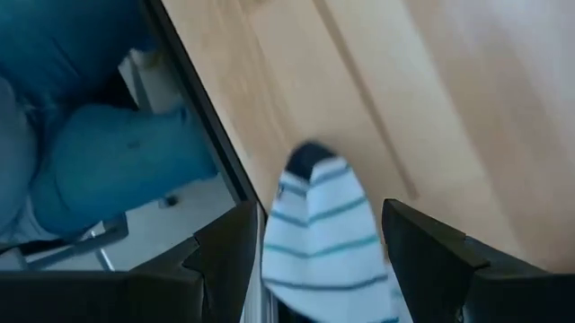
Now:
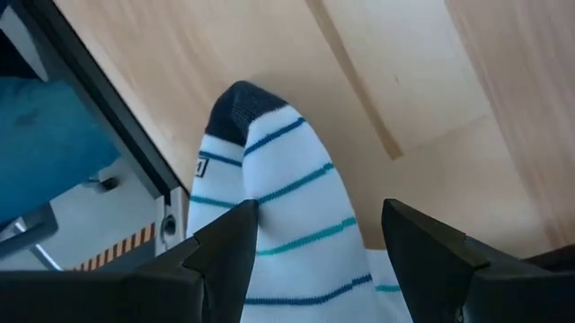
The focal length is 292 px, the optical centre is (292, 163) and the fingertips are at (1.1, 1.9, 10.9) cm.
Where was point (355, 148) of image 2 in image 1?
[384, 188]
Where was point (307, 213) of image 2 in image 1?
[347, 228]
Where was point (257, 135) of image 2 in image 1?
[317, 175]
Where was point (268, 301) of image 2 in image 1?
[316, 288]
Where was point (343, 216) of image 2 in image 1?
[369, 233]
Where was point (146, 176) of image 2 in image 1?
[236, 189]
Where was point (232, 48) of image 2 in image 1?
[306, 114]
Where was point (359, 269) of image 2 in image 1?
[379, 270]
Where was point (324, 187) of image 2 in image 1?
[359, 212]
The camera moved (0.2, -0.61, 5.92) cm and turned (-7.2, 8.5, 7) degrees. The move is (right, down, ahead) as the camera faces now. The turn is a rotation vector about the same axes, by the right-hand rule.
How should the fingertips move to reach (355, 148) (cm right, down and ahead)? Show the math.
Match in image 1: (384, 188)
Lens distortion: small
Without the rotation = (384, 188) rotated by (7.2, -8.5, -7) degrees = (338, 143)
Disparity in x = 338 - 355 = -17 px
Pixels from centre = 338 - 292 = 46 px
Depth = (focal length * move right - pixels from centre * move ahead) / disparity = (292 * 0.2 - 46 * 5.92) / (-17) = (58.4 - 272.32) / (-17) = -213.92 / (-17) = 12.6 cm
Right of the camera = (x - centre x) * depth / focal length = (355 - 292) * 12.6 / 292 = 2.7 cm
Down from the camera = (y - centre y) * depth / focal length = (148 - 163) * 12.6 / 292 = -0.6 cm
Offset = (right, down, depth) - fingertips = (2.7, -0.6, 12.6) - (1.1, 1.9, 10.9) = (1.6, -2.5, 1.7) cm
Between the fingers? no
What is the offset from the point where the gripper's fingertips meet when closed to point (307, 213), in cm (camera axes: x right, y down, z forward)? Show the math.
Match in image 1: (347, 228)
Lens distortion: small
Without the rotation = (347, 228) rotated by (7.2, -8.5, -7) degrees = (308, 185)
Disparity in y = 185 - 213 = -28 px
Pixels from centre = 185 - 163 = 22 px
Depth = (focal length * move down - pixels from centre * move ahead) / disparity = (292 * (-0.61) - 22 * 5.92) / (-28) = (-178.12 - 130.24) / (-28) = -308.36 / (-28) = 11.0 cm
Right of the camera = (x - centre x) * depth / focal length = (307 - 292) * 11.0 / 292 = 0.6 cm
Down from the camera = (y - centre y) * depth / focal length = (213 - 163) * 11.0 / 292 = 1.9 cm
Offset = (right, down, depth) - fingertips = (0.6, 1.9, 11.0) - (1.1, 1.9, 10.9) = (-0.5, 0.0, 0.1) cm
Between the fingers? yes
